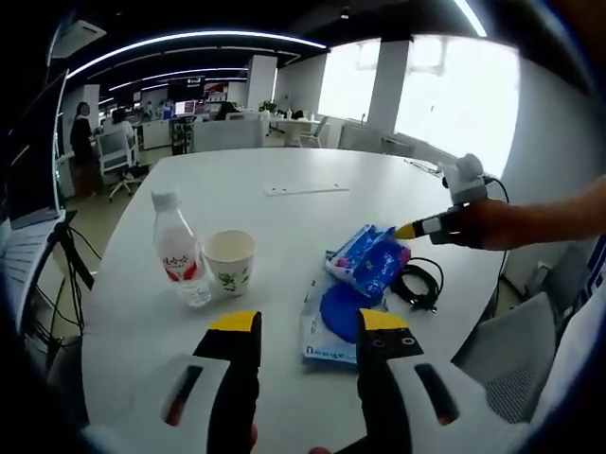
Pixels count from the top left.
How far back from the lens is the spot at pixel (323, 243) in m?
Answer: 0.41 m
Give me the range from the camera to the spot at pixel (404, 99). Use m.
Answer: 2.30 m
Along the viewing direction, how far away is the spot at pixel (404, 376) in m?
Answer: 0.05 m
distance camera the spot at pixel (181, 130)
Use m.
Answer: 3.55 m
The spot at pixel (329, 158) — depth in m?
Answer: 1.03 m
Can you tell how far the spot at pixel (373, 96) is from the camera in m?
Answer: 2.69 m
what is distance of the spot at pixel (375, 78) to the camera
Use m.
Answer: 2.52 m
